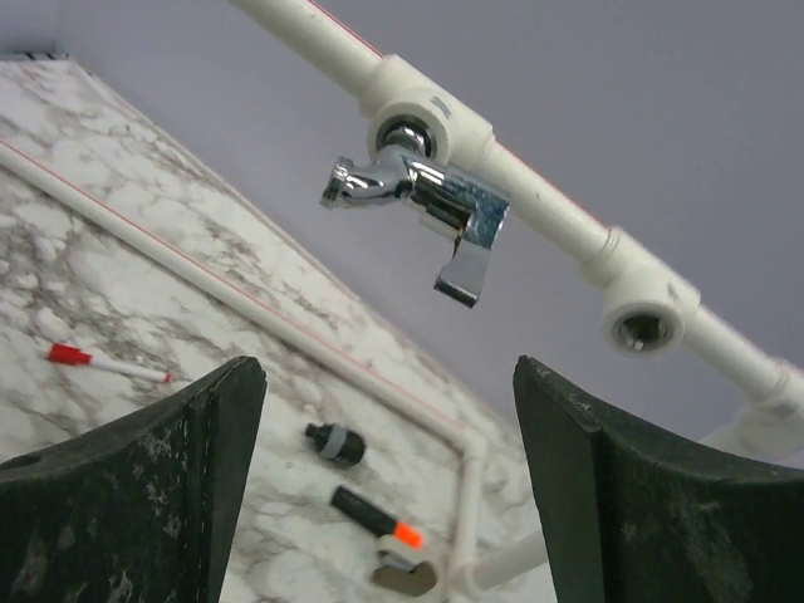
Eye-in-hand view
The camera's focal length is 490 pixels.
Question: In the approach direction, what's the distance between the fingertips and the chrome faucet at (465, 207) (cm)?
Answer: Estimated 6.8 cm.

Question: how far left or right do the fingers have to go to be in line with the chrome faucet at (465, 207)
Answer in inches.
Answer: Around 1.1 in to the right.

